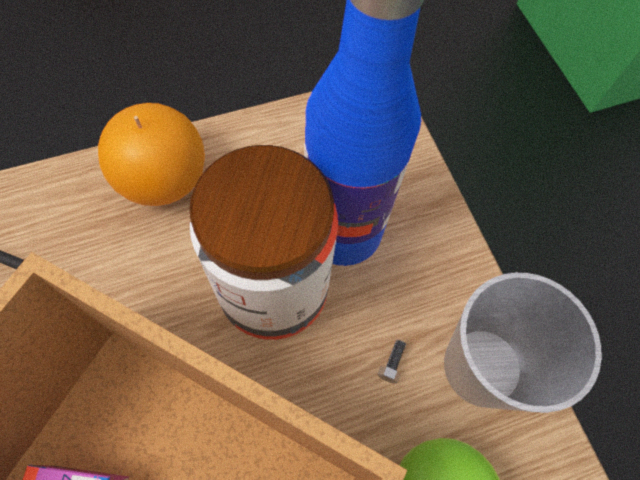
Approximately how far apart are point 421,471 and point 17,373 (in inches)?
8.71

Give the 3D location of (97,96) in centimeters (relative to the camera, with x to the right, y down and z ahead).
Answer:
(-61.0, -39.4, 144.5)

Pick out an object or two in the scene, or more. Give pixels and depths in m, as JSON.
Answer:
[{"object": "bolt", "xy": [392, 363], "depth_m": 0.349}]

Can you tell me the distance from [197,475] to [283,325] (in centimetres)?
10.5

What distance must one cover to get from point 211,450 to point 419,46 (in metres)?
1.47

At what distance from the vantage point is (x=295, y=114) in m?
0.44

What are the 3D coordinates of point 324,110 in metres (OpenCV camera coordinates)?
(0.002, -0.062, 0.251)

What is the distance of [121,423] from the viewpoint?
33.3 cm

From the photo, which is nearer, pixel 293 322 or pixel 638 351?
pixel 293 322

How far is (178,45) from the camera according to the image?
1.53 meters

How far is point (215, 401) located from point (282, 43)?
138.7 centimetres

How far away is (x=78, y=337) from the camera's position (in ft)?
1.04

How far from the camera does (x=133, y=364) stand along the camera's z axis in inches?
13.71

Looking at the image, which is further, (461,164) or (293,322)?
(461,164)

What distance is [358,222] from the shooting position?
0.32m

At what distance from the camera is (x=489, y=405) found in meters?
0.31

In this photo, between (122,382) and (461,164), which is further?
(461,164)

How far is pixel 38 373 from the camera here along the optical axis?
295mm
